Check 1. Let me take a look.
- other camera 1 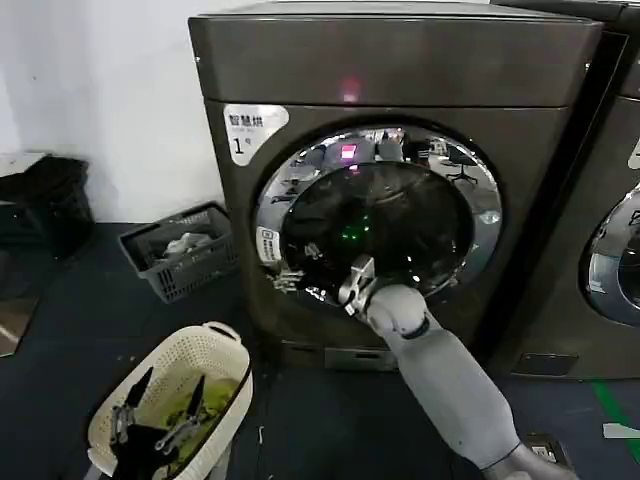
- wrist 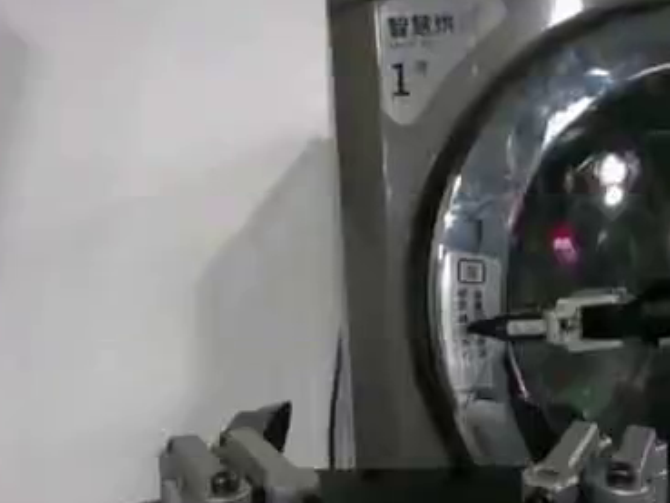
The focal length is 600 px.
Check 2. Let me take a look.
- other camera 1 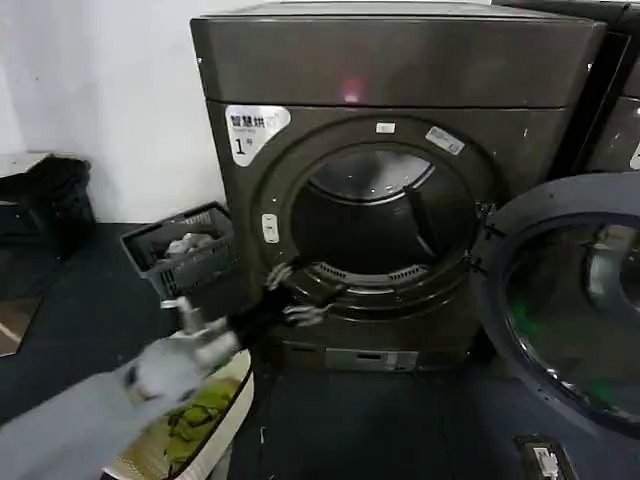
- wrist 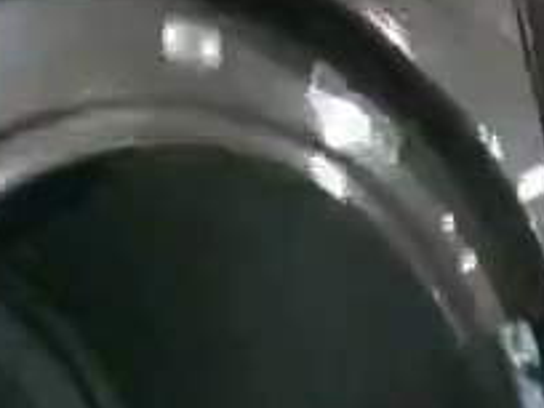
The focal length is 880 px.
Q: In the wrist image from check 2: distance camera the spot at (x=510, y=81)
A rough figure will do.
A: In camera coordinates, the spot at (x=510, y=81) has a depth of 2 feet.
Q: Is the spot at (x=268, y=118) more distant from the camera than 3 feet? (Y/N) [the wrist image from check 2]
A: N
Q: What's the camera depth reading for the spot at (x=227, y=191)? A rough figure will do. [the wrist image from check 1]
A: The camera sees the spot at (x=227, y=191) at a depth of 5 feet.
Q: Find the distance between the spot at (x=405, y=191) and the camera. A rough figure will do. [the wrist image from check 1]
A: The spot at (x=405, y=191) has a depth from the camera of 2 feet.
